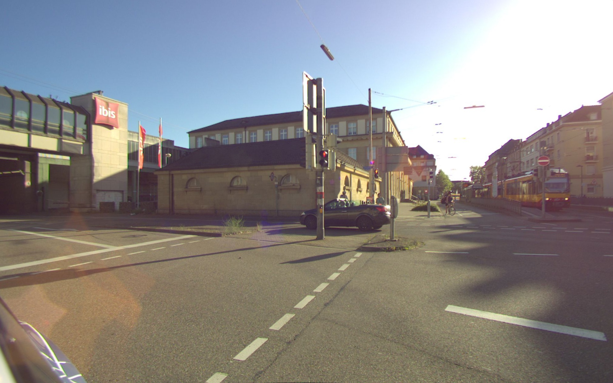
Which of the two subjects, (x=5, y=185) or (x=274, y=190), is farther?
(x=5, y=185)

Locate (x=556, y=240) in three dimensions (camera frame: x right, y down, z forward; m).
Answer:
(7.50, 1.42, 9.38)

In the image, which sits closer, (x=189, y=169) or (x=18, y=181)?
(x=189, y=169)

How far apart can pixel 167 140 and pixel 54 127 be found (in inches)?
768

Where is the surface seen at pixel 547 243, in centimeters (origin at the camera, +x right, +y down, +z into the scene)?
(673, 142, 873)

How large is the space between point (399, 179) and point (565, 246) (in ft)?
173

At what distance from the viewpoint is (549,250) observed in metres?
7.55

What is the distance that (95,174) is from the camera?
3112cm

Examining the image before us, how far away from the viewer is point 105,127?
32111 millimetres

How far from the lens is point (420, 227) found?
558 inches

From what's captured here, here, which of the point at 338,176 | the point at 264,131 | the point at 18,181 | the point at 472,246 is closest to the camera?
the point at 472,246

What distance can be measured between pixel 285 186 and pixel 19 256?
15.4 m

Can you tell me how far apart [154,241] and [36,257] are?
3056 mm

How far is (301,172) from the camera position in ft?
72.2

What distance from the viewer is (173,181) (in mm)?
26321

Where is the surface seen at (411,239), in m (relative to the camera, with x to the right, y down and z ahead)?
(3.04, 1.33, 8.84)

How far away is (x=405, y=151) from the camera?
24.2m

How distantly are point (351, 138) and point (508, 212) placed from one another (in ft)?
85.0

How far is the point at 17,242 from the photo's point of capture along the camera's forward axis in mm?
10988

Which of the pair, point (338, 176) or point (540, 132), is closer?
point (338, 176)

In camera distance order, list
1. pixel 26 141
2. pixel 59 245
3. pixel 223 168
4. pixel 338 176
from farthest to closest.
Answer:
pixel 26 141 > pixel 223 168 > pixel 338 176 > pixel 59 245

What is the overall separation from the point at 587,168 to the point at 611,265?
232ft

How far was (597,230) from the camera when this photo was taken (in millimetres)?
11589
